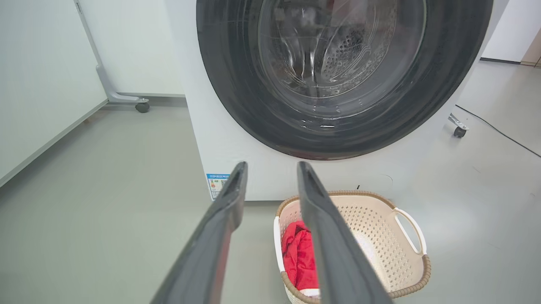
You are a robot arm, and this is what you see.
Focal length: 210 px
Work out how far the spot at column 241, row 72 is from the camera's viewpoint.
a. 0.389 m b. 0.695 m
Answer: a.
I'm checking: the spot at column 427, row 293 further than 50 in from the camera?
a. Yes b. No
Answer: b.
